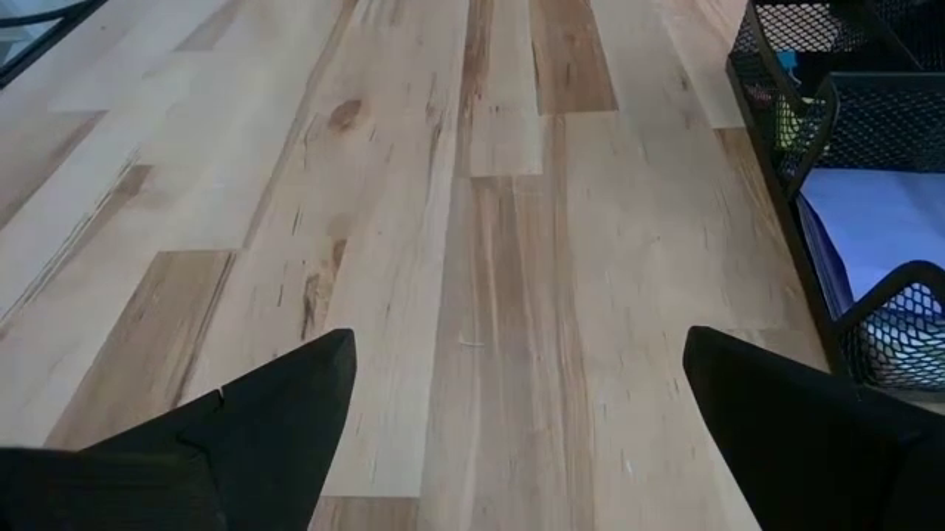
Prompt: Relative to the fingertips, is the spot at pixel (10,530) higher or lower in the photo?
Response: lower

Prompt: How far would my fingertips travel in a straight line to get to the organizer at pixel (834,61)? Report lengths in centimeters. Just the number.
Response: 26.9

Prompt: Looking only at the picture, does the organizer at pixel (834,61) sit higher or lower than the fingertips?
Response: higher

